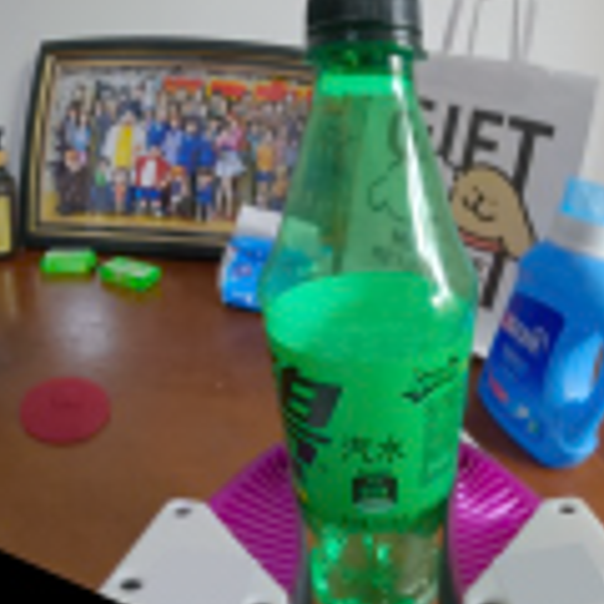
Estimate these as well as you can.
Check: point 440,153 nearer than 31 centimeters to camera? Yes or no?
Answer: no
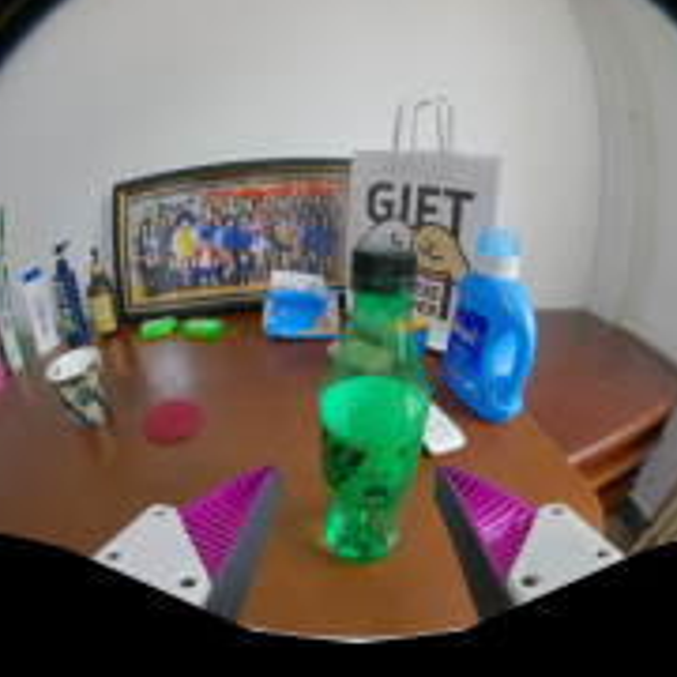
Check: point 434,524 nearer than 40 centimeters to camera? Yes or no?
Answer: yes
